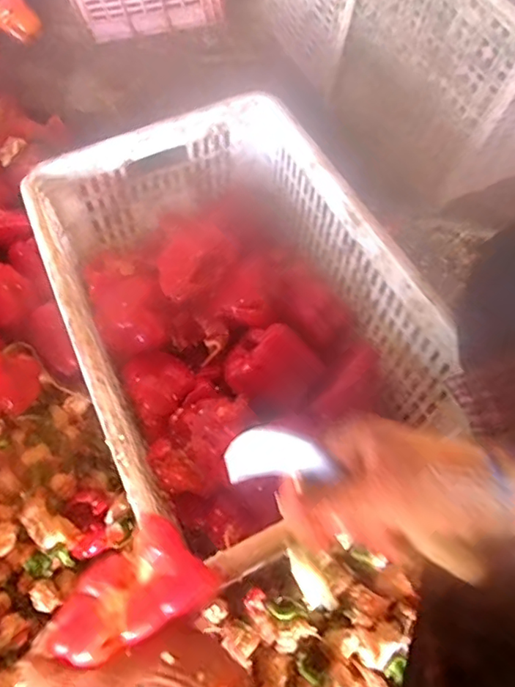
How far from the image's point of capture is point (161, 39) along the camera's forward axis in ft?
3.708

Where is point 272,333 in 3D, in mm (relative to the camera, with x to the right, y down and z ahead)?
(18, -13, 677)

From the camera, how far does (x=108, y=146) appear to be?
67.4 cm

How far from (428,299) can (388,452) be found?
0.886 ft

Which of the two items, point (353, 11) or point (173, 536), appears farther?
point (353, 11)

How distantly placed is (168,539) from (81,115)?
940 mm

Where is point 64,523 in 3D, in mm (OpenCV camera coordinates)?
(-242, 222, 668)

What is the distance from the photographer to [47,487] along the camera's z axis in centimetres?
71.2

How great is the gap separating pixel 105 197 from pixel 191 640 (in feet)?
1.892

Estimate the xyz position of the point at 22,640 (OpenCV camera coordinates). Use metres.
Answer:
(-0.278, 0.347, 0.639)

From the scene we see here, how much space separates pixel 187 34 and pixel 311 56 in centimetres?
31.5

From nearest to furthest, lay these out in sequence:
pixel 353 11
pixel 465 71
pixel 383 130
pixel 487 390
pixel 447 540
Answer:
pixel 447 540, pixel 487 390, pixel 465 71, pixel 353 11, pixel 383 130

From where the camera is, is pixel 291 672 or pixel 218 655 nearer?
pixel 218 655

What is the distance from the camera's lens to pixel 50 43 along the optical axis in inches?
42.53

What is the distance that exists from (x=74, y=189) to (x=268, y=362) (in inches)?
13.73

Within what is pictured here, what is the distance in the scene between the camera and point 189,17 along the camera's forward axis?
1040 millimetres

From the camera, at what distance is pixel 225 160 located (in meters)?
0.779

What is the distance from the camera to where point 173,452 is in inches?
26.67

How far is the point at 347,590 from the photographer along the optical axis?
0.710 meters

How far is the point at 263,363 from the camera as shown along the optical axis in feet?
2.169

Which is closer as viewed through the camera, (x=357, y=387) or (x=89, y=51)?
(x=357, y=387)

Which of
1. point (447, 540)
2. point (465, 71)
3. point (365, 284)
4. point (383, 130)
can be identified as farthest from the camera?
point (383, 130)

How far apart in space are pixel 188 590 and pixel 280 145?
1.891ft
